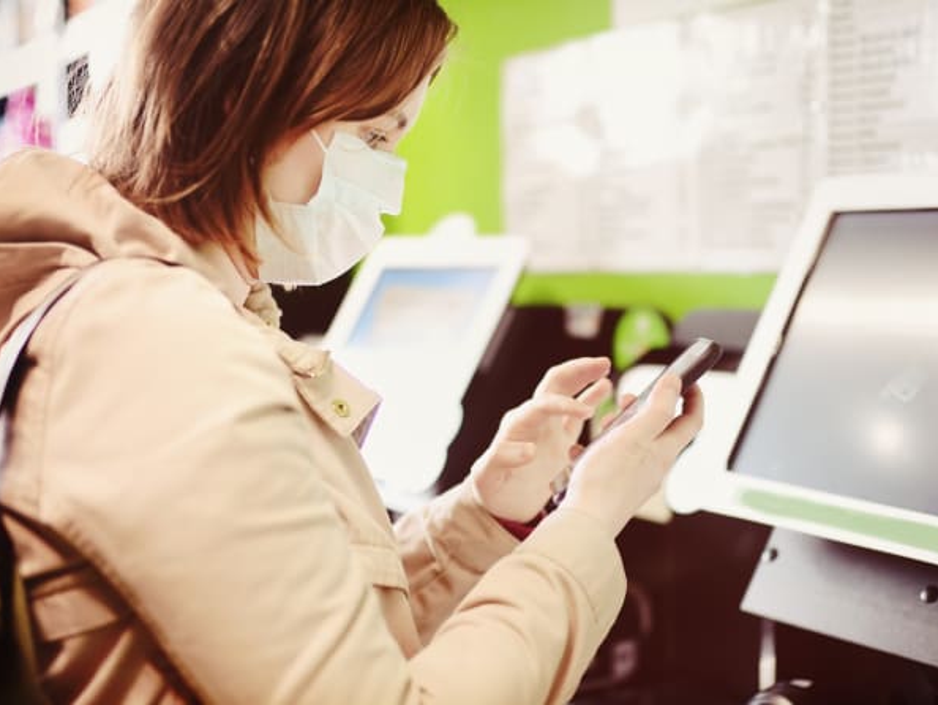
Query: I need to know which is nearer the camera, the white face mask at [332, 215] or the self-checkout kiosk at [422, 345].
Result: the white face mask
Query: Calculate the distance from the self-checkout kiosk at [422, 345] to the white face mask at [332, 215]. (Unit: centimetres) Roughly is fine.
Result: around 65 cm
